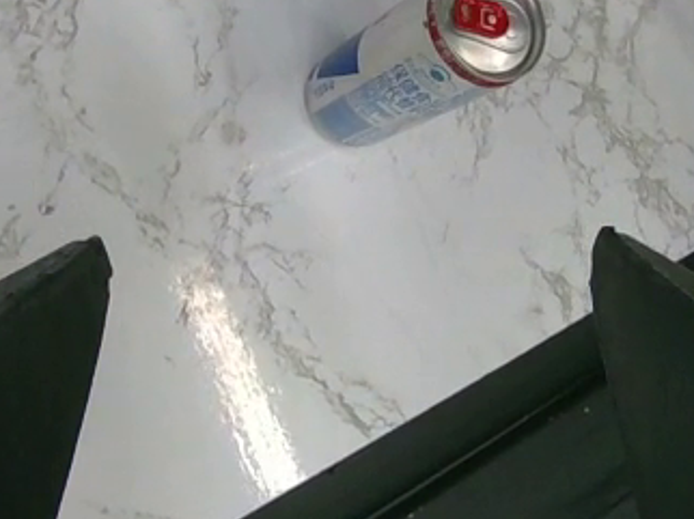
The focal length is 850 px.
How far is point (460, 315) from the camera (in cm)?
45.3
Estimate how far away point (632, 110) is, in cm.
53.7
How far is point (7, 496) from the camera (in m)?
0.109
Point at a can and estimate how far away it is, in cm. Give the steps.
Position in the image: (464, 35)
Edge pixels: (391, 12), (458, 107)
Size in the image = √((458 − 391)² + (107 − 12)²) = 116 px
True size ≈ 4.8 cm
Depth = focal length × true size / size in the image = 850 × 4.8 / 116 = 35.2 cm
